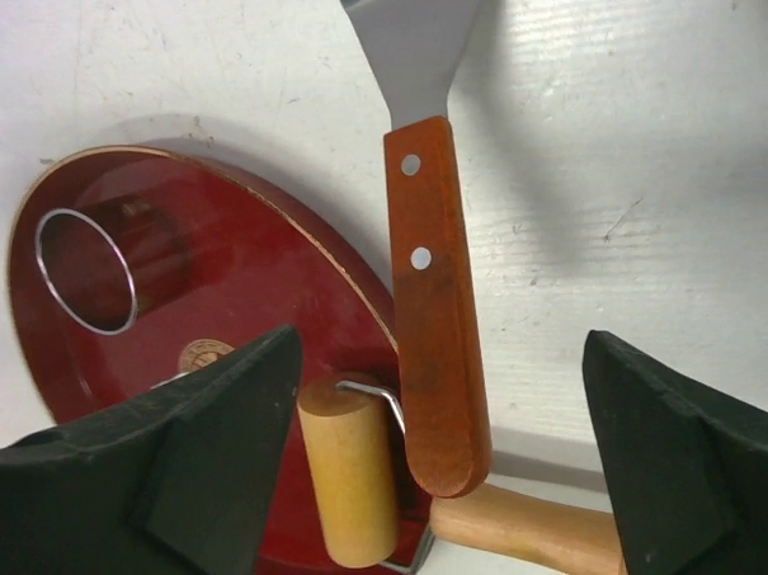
### Looking at the picture, what's the actual width of the spatula handle @ 442,383 (cm)?
2.3 cm

### the small wooden cylinder @ 342,415 or the spatula handle @ 442,383 nearer to camera
the spatula handle

### How long is the spatula handle @ 442,383 physically (cm)?
11.1 cm

